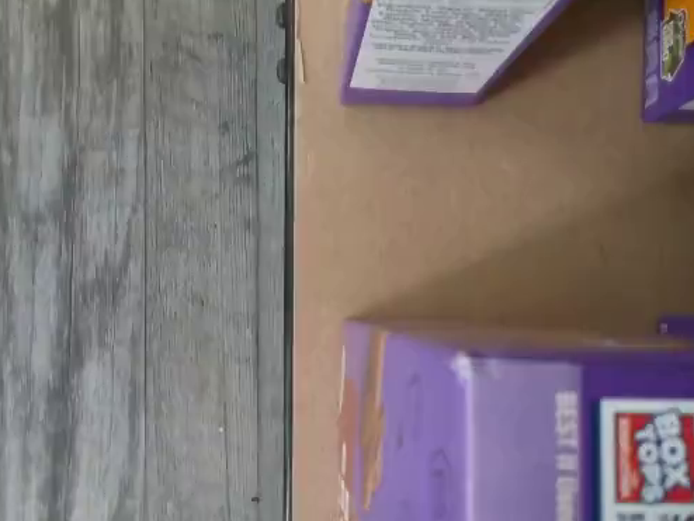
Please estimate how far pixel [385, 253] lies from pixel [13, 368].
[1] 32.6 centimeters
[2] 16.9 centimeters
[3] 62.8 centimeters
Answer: 2
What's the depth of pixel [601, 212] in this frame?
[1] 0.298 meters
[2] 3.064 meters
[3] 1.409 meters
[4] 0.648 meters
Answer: 1
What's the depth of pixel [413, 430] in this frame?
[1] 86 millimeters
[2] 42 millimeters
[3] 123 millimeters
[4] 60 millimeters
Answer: 3
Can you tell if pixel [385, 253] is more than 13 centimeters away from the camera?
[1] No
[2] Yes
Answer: 2
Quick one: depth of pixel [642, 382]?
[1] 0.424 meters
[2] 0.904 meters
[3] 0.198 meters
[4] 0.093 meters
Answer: 4
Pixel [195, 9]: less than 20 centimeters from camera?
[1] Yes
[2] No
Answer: 2
